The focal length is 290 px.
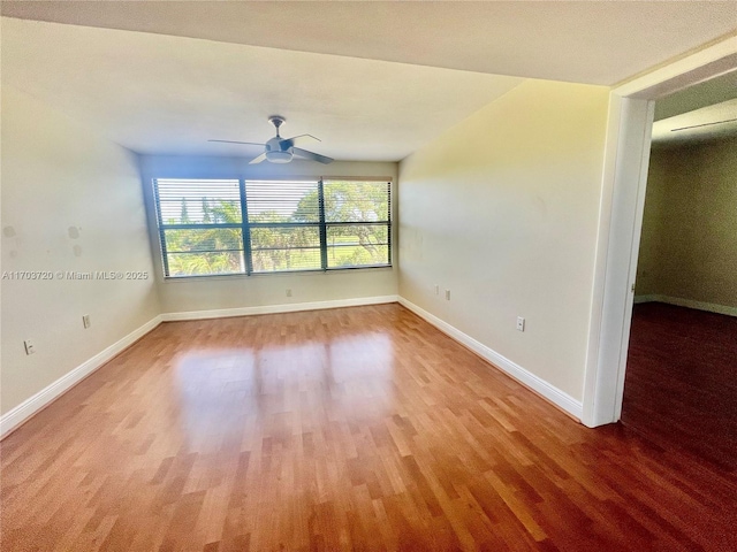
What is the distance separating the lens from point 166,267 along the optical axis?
4336 mm

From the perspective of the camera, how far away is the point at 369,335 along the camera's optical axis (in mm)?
3684

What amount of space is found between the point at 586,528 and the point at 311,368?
7.17 ft

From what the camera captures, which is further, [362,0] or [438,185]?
[438,185]

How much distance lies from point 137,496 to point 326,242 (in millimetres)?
3801

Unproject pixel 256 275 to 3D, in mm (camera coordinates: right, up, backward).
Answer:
(-1784, 9, -4633)

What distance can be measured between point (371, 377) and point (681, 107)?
3.62 metres

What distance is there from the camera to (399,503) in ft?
4.61

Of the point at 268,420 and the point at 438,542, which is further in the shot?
the point at 268,420

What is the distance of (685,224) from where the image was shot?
439cm

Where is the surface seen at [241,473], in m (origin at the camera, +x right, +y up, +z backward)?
(-0.70, -1.09, -1.61)

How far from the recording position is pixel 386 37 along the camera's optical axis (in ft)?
3.92

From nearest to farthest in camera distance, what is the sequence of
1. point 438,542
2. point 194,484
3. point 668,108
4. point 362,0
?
point 362,0 → point 438,542 → point 194,484 → point 668,108

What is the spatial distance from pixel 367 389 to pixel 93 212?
3.31 m

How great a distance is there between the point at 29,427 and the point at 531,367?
12.2 feet

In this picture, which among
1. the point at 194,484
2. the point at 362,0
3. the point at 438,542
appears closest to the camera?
the point at 362,0

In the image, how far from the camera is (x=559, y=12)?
1037 mm

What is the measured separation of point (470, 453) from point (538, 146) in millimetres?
2172

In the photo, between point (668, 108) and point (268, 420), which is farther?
point (668, 108)

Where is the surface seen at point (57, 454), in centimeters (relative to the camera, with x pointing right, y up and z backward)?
(-190, -109, -177)

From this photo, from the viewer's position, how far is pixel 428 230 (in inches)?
156

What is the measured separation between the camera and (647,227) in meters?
4.62

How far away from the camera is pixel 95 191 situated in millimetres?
3055
